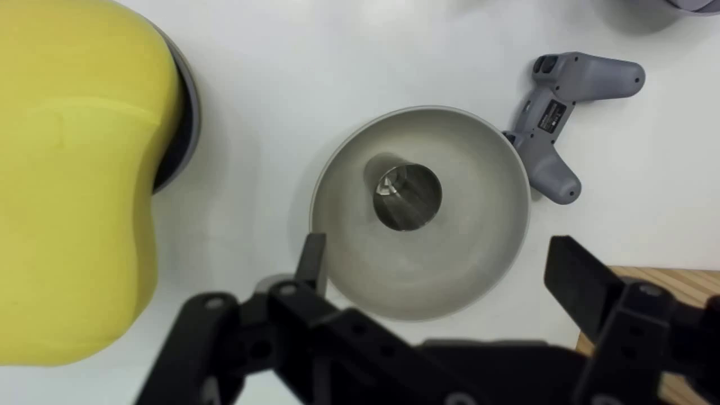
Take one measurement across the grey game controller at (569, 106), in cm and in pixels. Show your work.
Real size ≈ 13.0 cm
Edges: (528, 178), (599, 56)
Size in the image = √((599 − 528)² + (178 − 56)²) = 141 px
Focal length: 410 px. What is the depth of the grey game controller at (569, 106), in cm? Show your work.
Distance from the camera = focal length × real size / size in the image = 410 × 13.0 / 141 = 37.8 cm
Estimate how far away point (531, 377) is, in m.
0.09
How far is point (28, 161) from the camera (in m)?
0.24
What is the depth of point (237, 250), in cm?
43.1
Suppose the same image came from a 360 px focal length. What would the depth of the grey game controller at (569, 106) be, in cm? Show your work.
Distance from the camera = focal length × real size / size in the image = 360 × 13.0 / 141 = 33.2 cm
